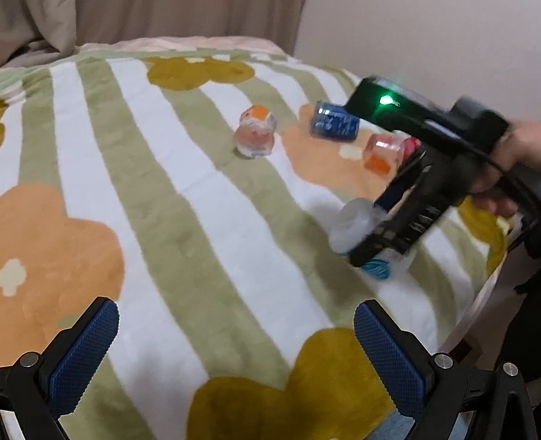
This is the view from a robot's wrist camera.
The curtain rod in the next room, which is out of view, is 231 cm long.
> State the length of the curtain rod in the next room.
231 cm
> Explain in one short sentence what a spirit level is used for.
A spirit level is used to check whether a surface is perfectly horizontal or vertical.
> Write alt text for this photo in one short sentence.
A person's hand holds a black device over a striped, flowery bedspread with small colourful objects on it.
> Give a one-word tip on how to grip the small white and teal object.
Gently
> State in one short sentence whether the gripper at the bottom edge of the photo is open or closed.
The gripper is open, with its two jaws spread wide apart.
> The blanket at (165,196) is how far from the camera?
Roughly 31.3 cm from the viewpoint.
